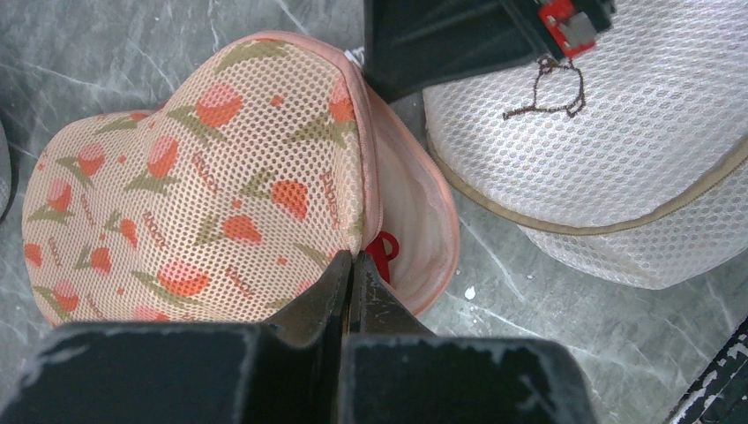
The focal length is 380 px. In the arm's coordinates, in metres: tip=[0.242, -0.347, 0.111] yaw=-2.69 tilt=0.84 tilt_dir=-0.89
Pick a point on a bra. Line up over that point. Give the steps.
Bra: pixel (382, 248)
Spot straight below the gripper: (401, 229)
Error right in the image ≈ 0.005 m (as if seen from straight overhead; perspective puts the point's pixel left of the landing spot)
Error up in the image ≈ 0.001 m
Image right, in the arm's axes = (cos(yaw), sin(yaw)) = (cos(-2.69), sin(-2.69)) = (-0.900, -0.436)
Image up, in the arm's axes = (-sin(yaw), cos(yaw)) = (0.436, -0.900)
Move = error right × image right + error up × image up = 0.005 × (-0.900, -0.436) + 0.001 × (0.436, -0.900) = (-0.004, -0.003) m
New position = tip + move = (0.242, -0.347) + (-0.004, -0.003) = (0.238, -0.350) m
Length of the move = √((-0.004)² + (-0.003)²) = 0.005 m
Already lined up (within 0.02 m)? 0.005 < 0.02, so yes
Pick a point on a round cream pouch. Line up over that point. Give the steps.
Round cream pouch: pixel (609, 150)
Spot straight below the gripper: (401, 229)
Error right in the image ≈ 0.105 m
Error up in the image ≈ 0.046 m
Image right, in the arm's axes = (cos(yaw), sin(yaw)) = (cos(-2.69), sin(-2.69)) = (-0.900, -0.436)
Image up, in the arm's axes = (-sin(yaw), cos(yaw)) = (0.436, -0.900)
Move = error right × image right + error up × image up = 0.105 × (-0.900, -0.436) + 0.046 × (0.436, -0.900) = (-0.074, -0.087) m
New position = tip + move = (0.242, -0.347) + (-0.074, -0.087) = (0.168, -0.434) m
Length of the move = √((-0.074)² + (-0.087)²) = 0.114 m
Already lined up (within 0.02 m)? 0.114 ≥ 0.02, so no
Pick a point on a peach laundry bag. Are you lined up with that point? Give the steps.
Peach laundry bag: pixel (193, 185)
Spot straight below the gripper: (401, 229)
Error right in the image ≈ -0.089 m
Error up in the image ≈ 0.028 m
Image right, in the arm's axes = (cos(yaw), sin(yaw)) = (cos(-2.69), sin(-2.69)) = (-0.900, -0.436)
Image up, in the arm's axes = (-sin(yaw), cos(yaw)) = (0.436, -0.900)
Move = error right × image right + error up × image up = -0.089 × (-0.900, -0.436) + 0.028 × (0.436, -0.900) = (0.092, 0.014) m
New position = tip + move = (0.242, -0.347) + (0.092, 0.014) = (0.334, -0.333) m
Length of the move = √(0.092² + 0.014²) = 0.093 m
Lined up (within 0.02 m)? 0.093 ≥ 0.02, so no
